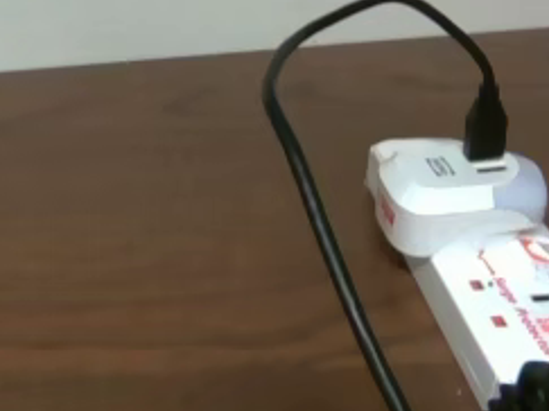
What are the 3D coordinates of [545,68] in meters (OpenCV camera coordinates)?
(0.188, -0.098, 0.567)

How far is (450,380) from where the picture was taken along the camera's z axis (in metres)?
0.329

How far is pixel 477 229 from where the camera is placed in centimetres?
35.6

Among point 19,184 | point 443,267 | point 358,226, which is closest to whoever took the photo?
point 443,267

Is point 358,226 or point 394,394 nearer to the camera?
point 394,394

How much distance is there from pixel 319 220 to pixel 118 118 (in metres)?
0.186

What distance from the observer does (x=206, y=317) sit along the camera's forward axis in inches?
13.79

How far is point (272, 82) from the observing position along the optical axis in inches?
21.28

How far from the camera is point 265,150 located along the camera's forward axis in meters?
0.475

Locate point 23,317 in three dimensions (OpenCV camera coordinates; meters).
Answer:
(-0.123, 0.055, 0.347)

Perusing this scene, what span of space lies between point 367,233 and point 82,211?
0.527 feet

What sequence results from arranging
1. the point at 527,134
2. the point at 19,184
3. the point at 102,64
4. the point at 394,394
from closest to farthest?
the point at 394,394 → the point at 19,184 → the point at 527,134 → the point at 102,64

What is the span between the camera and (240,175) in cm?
45.0

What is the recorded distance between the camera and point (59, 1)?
56.3 cm

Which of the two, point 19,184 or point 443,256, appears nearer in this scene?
point 443,256

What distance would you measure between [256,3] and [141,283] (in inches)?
12.17

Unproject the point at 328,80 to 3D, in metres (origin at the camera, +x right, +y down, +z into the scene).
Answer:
(0.037, -0.093, 0.558)

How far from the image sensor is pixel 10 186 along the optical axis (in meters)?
0.444

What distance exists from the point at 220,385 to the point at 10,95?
1.111ft

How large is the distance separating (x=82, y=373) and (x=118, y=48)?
13.66 inches

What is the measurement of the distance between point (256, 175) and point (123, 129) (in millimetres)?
111

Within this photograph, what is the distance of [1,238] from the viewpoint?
399 millimetres

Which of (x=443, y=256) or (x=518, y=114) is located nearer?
(x=443, y=256)
